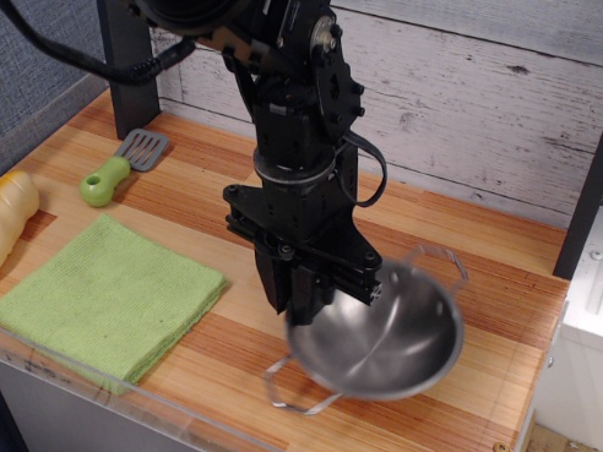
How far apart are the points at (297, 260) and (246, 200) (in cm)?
4.3
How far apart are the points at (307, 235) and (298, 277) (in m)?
0.029
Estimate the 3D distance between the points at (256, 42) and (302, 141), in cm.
7.4
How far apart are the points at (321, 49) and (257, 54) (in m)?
0.031
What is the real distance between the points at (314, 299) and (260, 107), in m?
0.115
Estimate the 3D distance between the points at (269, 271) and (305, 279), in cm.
2.9
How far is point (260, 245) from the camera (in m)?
0.406
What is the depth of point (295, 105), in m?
0.329
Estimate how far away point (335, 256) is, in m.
0.375
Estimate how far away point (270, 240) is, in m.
0.405
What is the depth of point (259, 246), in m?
0.406
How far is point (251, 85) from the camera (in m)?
0.342
